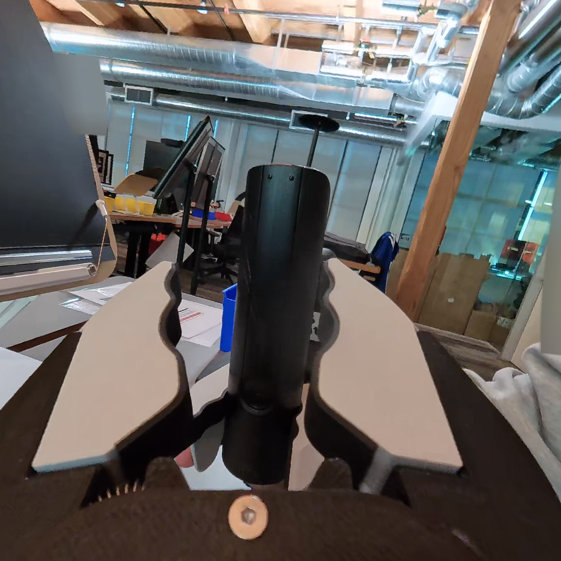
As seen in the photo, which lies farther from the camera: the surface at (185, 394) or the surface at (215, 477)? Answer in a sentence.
The surface at (215, 477) is deeper.
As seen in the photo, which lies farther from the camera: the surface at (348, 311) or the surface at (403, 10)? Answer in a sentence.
The surface at (403, 10) is deeper.
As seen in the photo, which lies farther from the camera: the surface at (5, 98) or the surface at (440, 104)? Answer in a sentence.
The surface at (440, 104) is deeper.
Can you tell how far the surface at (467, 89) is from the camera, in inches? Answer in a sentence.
Its depth is about 104.3 inches.
